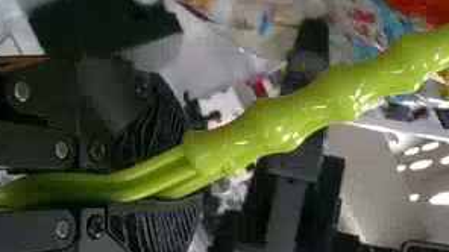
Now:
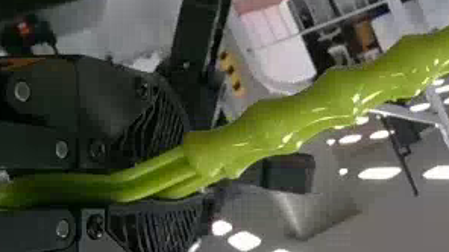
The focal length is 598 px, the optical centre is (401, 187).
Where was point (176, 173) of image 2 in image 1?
moved
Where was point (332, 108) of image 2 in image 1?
moved
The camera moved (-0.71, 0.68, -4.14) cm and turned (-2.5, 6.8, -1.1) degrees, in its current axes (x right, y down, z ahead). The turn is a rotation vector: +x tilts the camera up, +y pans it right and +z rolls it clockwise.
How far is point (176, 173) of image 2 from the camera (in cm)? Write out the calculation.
Same point in image 1: it moved, so can't triangulate
Depth by eye ≈ 16.9 cm
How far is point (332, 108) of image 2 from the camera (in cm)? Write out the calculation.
Same point in image 1: it moved, so can't triangulate
Depth by eye ≈ 16.0 cm
